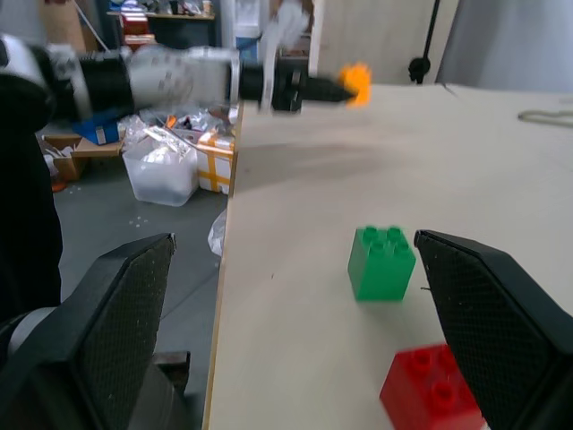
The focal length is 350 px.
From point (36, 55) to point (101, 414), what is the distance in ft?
1.119

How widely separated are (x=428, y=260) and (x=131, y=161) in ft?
4.769

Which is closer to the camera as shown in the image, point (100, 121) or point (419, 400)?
point (419, 400)

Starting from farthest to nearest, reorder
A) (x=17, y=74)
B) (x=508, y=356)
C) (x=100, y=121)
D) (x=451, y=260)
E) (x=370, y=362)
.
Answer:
(x=100, y=121)
(x=17, y=74)
(x=370, y=362)
(x=451, y=260)
(x=508, y=356)

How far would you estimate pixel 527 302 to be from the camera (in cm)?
6.3

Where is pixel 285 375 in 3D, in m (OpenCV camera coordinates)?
(0.002, 0.089, 0.193)

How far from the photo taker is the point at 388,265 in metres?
0.223

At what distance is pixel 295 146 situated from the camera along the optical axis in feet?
1.474

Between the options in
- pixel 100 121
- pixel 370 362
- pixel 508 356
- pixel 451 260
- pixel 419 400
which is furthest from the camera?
pixel 100 121

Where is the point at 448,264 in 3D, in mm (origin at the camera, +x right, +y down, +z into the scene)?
(41, 13, 87)

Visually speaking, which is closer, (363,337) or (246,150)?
(363,337)

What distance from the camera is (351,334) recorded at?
0.217m

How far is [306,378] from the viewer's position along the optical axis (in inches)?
7.55

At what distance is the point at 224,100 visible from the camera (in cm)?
40.1

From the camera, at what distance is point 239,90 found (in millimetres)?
396

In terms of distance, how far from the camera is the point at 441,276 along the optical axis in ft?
0.296

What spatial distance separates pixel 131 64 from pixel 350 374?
33.8cm

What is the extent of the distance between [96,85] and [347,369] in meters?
0.327

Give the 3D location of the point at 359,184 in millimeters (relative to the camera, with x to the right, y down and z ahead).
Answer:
(83, -30, 375)

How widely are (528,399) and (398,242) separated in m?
0.173

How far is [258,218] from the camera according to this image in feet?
1.047

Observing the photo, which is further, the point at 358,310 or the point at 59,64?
the point at 59,64
